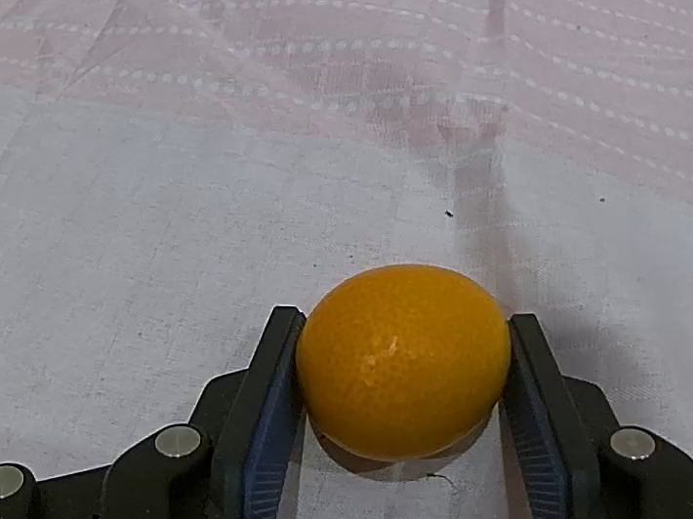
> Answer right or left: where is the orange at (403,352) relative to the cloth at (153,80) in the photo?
right
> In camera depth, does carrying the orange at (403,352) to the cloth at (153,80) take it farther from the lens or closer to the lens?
farther
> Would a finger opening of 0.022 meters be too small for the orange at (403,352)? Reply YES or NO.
YES
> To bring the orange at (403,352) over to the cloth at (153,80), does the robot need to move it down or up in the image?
up
